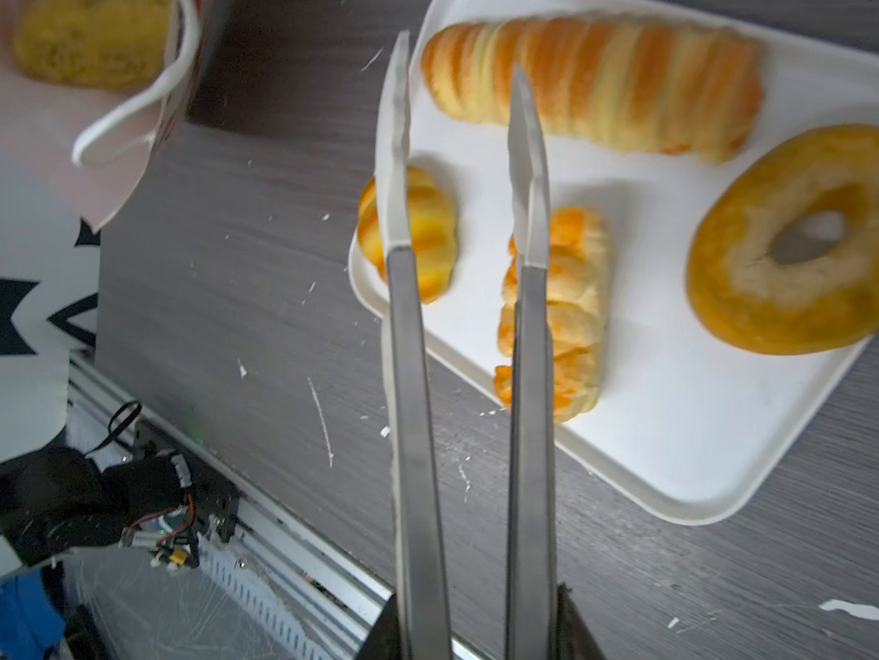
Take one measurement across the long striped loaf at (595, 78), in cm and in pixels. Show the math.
True size ≈ 19.4 cm
Opposite edges: (421, 58), (762, 99)
Apparent size = sqrt((762 - 421)^2 + (99 - 58)^2) = 343 px
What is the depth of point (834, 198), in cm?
17.6
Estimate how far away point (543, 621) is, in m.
0.07
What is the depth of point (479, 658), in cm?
31.4
